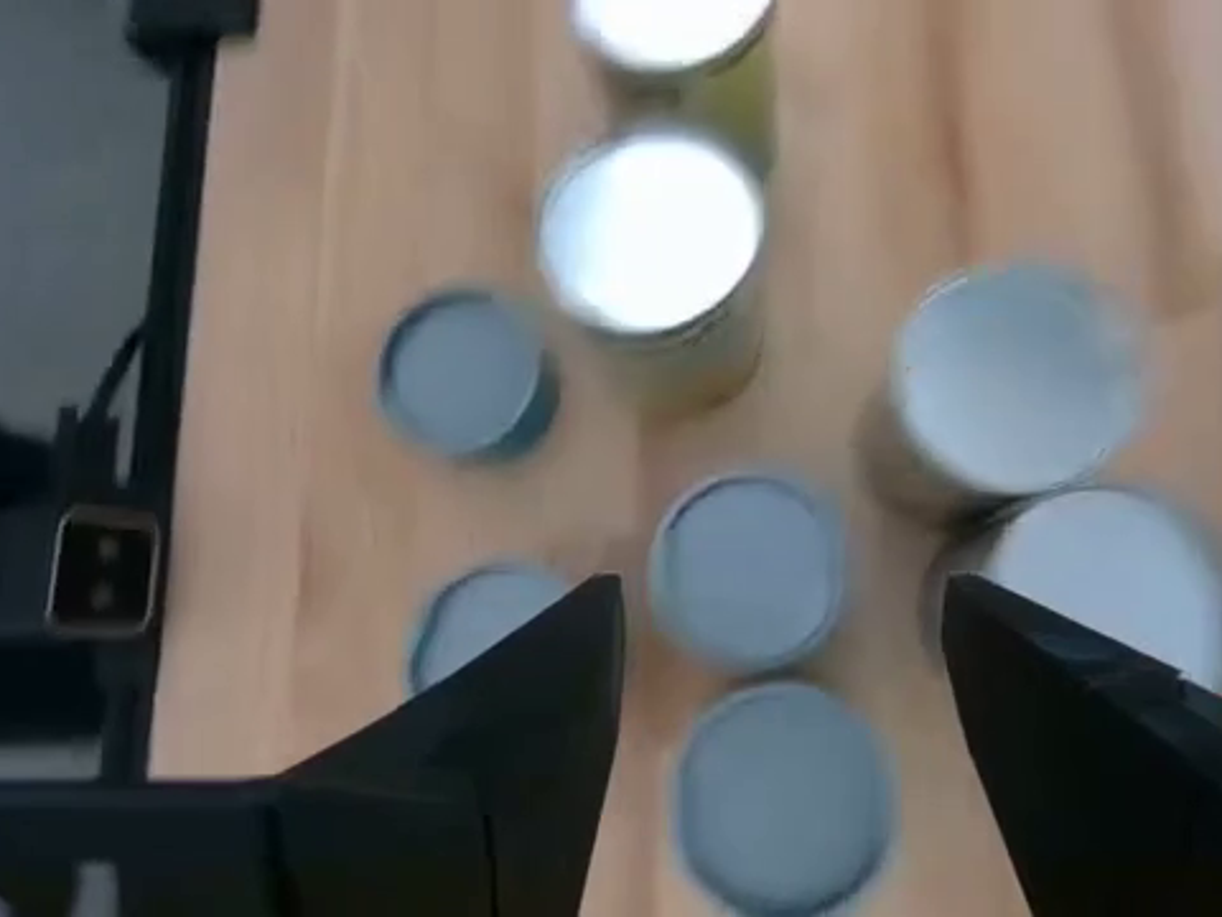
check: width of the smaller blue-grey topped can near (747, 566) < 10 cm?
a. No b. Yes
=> b.
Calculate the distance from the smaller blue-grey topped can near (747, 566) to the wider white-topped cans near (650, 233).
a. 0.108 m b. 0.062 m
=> a.
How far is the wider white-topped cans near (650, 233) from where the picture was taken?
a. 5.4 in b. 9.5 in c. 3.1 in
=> b.
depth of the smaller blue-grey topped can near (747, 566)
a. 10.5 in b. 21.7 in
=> a.
